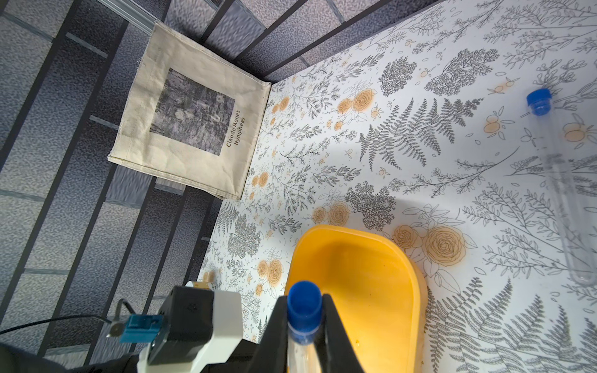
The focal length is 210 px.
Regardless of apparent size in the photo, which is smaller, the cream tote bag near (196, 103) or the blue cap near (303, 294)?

The blue cap.

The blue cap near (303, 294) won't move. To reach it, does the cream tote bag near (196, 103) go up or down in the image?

Down.

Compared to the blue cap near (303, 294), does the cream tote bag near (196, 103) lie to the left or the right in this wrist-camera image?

Left.

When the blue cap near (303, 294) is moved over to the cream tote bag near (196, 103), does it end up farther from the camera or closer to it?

Farther.

